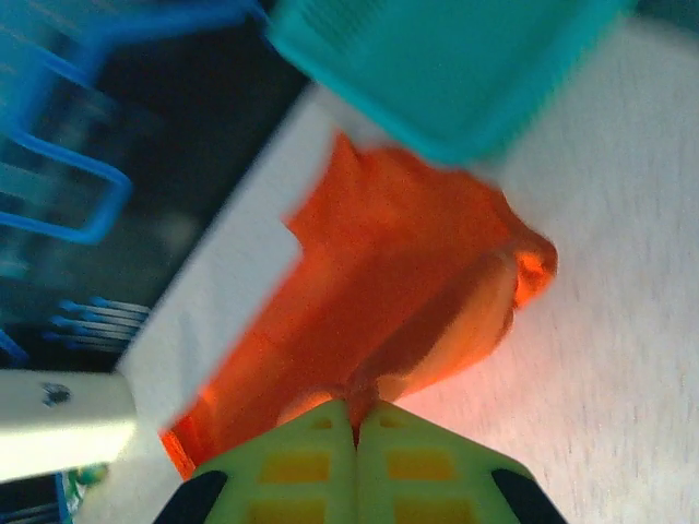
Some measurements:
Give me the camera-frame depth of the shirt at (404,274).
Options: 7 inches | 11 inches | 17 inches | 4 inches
17 inches
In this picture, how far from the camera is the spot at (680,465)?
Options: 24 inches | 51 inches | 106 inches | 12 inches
12 inches
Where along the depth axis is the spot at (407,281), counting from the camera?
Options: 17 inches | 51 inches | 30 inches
17 inches
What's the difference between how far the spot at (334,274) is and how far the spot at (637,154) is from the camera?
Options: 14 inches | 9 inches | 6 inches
6 inches
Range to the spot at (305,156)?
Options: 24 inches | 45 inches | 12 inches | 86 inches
24 inches
